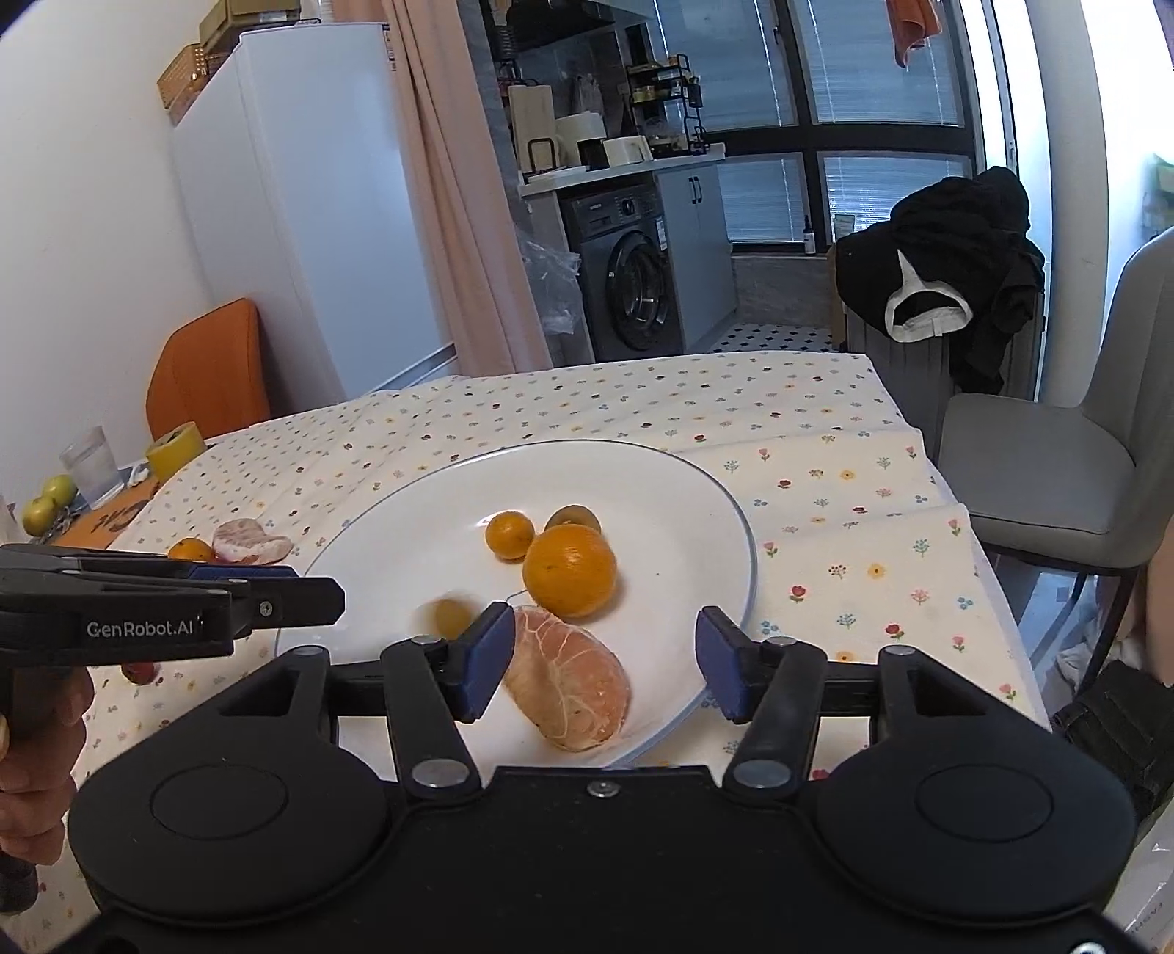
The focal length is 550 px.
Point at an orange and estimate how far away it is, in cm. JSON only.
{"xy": [569, 568], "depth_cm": 21.4}
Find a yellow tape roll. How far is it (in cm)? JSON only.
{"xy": [177, 448], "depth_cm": 49.3}
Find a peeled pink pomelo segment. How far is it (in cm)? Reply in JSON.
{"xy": [569, 684], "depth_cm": 14.3}
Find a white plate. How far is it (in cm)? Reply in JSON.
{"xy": [679, 534], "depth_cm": 23.7}
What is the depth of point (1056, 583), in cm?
95.4
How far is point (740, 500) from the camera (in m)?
0.278
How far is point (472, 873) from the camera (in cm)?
4.1
